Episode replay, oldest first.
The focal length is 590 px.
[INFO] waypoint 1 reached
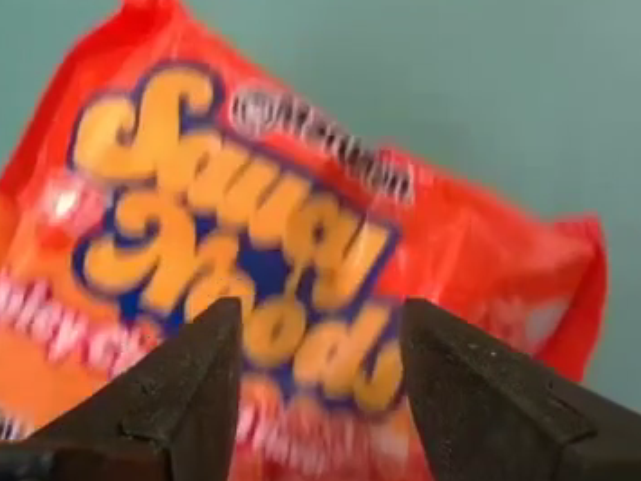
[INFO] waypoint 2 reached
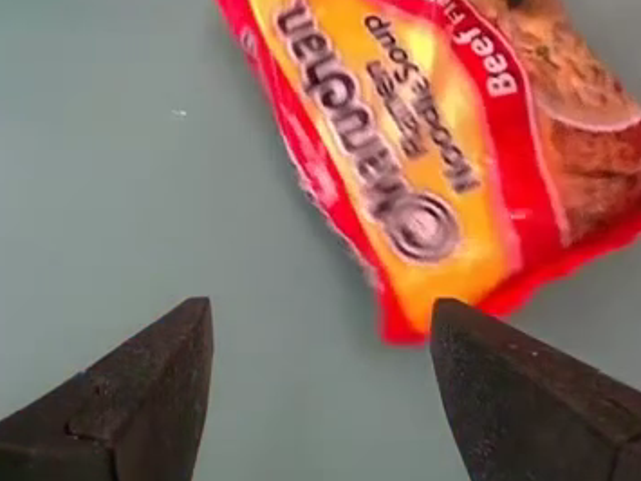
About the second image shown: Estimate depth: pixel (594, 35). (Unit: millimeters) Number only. 234
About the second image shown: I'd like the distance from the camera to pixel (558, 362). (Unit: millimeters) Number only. 81
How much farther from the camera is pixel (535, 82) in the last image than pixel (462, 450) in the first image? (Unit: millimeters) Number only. 98
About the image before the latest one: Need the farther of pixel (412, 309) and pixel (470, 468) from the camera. pixel (412, 309)
